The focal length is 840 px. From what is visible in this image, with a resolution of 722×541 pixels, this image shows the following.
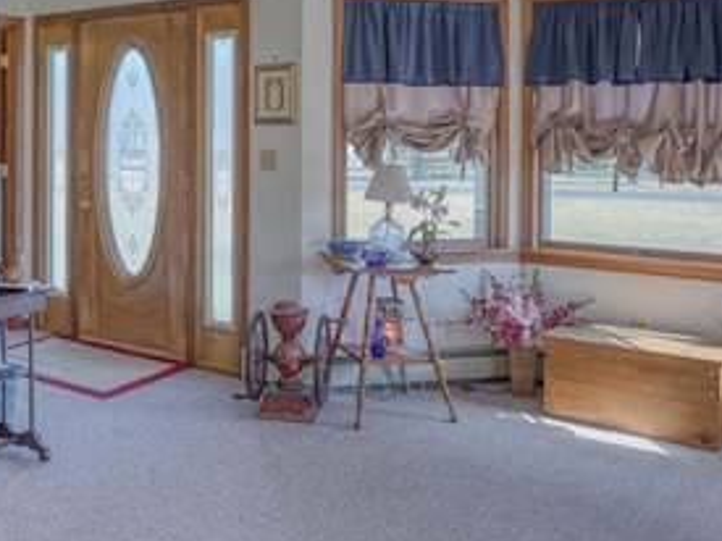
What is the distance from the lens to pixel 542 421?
4.39 m

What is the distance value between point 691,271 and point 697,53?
1084 mm

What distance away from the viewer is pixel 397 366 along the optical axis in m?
4.68

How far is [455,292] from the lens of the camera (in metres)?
4.86

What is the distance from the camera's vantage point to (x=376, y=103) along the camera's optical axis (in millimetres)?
4594

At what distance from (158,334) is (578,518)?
104 inches

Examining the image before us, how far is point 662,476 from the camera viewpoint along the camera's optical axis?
3804 millimetres

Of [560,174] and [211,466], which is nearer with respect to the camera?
[211,466]

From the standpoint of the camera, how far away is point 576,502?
3472mm

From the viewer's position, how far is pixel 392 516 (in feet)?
10.6

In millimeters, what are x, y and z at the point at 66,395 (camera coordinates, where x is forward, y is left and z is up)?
(4241, 1523, -654)

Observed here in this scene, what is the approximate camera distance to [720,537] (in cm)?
330

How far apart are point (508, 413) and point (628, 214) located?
1.26 meters

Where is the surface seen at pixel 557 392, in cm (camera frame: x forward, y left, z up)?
(444, -89, -56)

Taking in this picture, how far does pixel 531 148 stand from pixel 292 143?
53.8 inches

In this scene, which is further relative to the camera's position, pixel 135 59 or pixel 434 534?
pixel 135 59

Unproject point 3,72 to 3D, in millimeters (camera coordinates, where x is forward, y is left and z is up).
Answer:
(5074, 2331, 1289)

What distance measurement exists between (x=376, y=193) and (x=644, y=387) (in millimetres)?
1463

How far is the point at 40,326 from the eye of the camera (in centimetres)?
546

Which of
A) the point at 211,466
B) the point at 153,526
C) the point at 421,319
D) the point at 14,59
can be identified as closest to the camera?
the point at 153,526

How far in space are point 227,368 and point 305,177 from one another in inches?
48.2

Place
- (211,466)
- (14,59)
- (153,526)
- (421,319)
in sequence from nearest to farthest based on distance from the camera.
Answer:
(153,526), (211,466), (421,319), (14,59)

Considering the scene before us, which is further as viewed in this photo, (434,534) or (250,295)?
(250,295)
